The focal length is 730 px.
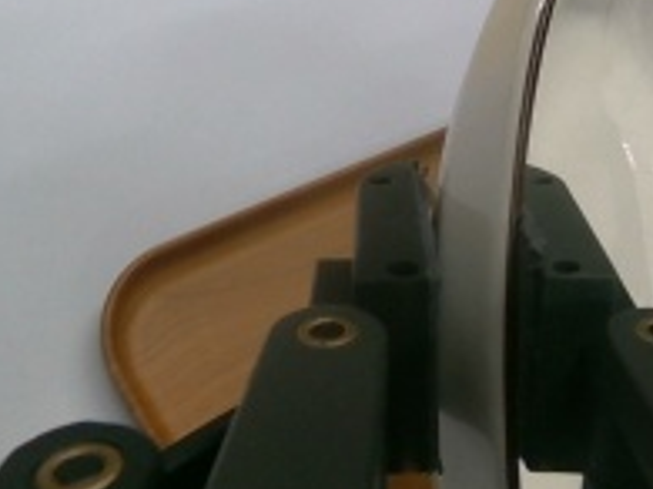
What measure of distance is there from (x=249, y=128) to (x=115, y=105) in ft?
0.167

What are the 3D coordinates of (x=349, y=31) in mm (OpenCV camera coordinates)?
(12, -101, 344)

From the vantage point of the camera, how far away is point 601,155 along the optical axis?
16.8 cm

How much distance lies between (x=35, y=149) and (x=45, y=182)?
0.014 meters

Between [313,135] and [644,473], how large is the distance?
0.256m

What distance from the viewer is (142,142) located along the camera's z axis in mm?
279

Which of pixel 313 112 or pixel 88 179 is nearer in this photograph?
pixel 88 179

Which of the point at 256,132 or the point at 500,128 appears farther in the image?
the point at 256,132

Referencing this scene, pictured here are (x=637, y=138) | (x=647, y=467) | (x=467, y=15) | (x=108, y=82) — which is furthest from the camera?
(x=467, y=15)

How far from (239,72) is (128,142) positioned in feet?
0.196

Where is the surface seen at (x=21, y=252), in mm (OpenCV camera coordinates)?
(-97, 3, 245)

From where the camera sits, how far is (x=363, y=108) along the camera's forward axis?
0.325 meters

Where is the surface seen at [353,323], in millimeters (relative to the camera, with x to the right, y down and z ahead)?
(3, 8, 78)

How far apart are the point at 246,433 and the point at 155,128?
236mm

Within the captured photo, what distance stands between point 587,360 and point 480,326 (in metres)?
0.013

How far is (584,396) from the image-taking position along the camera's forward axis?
0.264ft

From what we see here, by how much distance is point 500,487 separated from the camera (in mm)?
80

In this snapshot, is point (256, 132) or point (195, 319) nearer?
point (195, 319)

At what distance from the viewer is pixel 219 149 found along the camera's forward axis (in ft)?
0.947

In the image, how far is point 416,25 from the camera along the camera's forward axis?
36.3 centimetres

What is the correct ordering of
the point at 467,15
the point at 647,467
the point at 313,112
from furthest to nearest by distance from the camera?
the point at 467,15 > the point at 313,112 > the point at 647,467

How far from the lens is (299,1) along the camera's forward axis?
34.2cm

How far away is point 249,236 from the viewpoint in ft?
0.889
